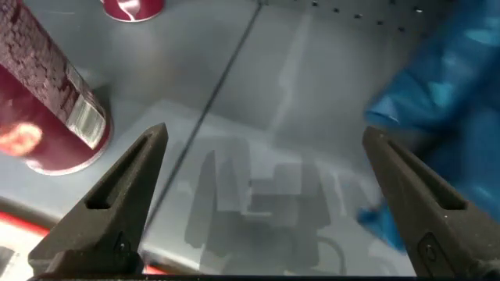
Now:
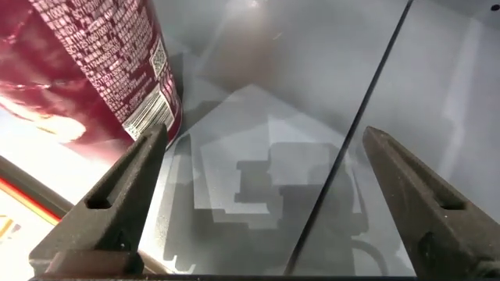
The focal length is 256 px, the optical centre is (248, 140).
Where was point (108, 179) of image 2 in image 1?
on the gripper
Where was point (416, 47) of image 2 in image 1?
[269, 41]
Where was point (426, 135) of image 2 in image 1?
[276, 104]
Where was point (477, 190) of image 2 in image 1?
[315, 135]
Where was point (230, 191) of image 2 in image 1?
hidden
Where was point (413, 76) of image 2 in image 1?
[267, 63]
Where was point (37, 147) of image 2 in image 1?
out of view
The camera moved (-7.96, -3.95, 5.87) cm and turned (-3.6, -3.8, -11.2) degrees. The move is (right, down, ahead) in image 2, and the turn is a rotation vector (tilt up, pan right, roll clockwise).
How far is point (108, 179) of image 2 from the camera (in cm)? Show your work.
Same point in image 1: it moves with the camera, so can't triangulate
Depth ≈ 8.6 cm
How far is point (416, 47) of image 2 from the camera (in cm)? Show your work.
Same point in image 1: (269, 41)
Lens distortion: small
With the camera's turn undone = (269, 41) rotated by (3.6, 3.8, 11.2) degrees = (308, 29)
Shift in x = 308 - 416 = -108 px
Pixels from centre = 308 - 248 = 60 px
Depth = (focal length · move right - pixels from centre · move ahead) / shift = (256 · (-7.96) - 60 · 5.87) / (-108) = (-2037.76 - 352.2) / (-108) = -2389.96 / (-108) = 22.1 cm
